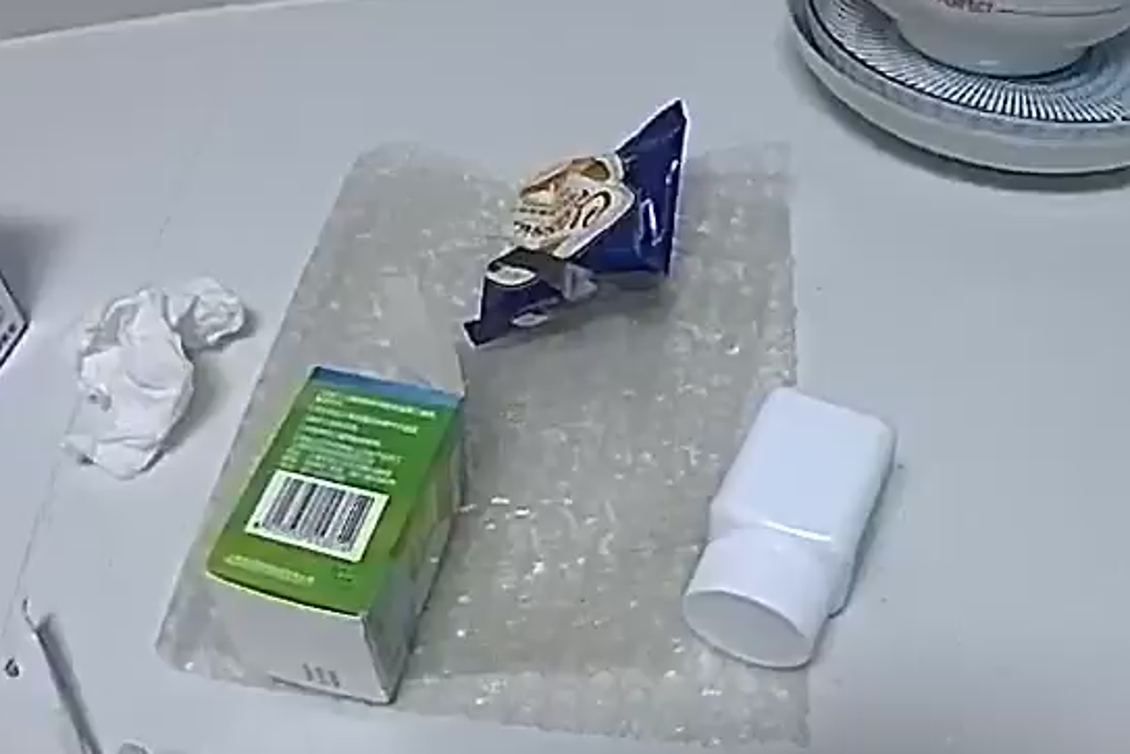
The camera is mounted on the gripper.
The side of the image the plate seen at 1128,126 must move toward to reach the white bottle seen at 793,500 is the left.
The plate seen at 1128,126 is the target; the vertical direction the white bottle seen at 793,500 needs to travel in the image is up.
